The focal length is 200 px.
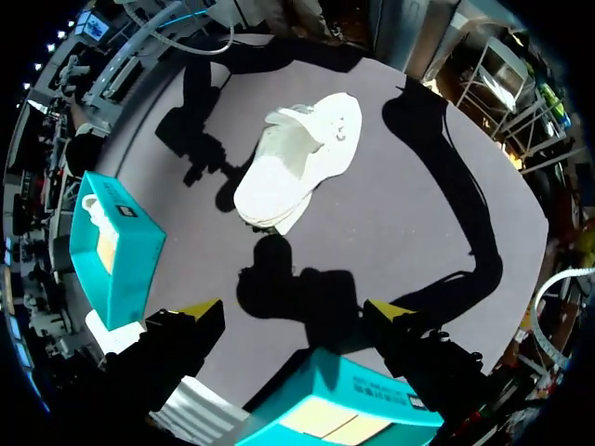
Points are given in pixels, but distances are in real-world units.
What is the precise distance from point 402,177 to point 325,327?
313 mm

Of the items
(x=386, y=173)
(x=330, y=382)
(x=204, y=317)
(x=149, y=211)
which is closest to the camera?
(x=204, y=317)

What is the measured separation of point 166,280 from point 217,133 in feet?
1.191

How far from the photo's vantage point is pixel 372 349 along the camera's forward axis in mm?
312

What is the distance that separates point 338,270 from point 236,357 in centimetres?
29.6

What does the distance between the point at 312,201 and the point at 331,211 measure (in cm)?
3.7

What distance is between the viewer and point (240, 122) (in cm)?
37.4

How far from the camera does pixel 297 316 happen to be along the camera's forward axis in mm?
338

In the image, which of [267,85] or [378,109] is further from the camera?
[267,85]

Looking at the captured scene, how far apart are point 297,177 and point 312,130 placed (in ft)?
0.229

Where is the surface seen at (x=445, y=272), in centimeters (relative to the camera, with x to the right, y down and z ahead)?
(29.4, 8.9, 29.6)

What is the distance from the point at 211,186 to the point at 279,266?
0.214 meters

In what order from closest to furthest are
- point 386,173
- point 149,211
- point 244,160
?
1. point 386,173
2. point 244,160
3. point 149,211

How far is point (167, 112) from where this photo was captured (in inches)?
16.40

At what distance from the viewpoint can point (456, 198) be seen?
0.298 meters

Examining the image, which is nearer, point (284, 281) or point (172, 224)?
point (284, 281)

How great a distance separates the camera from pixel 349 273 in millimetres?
328

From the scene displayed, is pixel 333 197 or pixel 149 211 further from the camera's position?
pixel 149 211

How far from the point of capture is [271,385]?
0.338m

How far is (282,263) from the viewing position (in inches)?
13.65

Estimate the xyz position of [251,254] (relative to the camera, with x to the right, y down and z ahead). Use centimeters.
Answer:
(-8.2, 5.0, 35.6)

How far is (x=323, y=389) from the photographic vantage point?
0.207 meters

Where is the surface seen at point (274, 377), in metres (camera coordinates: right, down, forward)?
(-0.046, 0.330, 0.338)
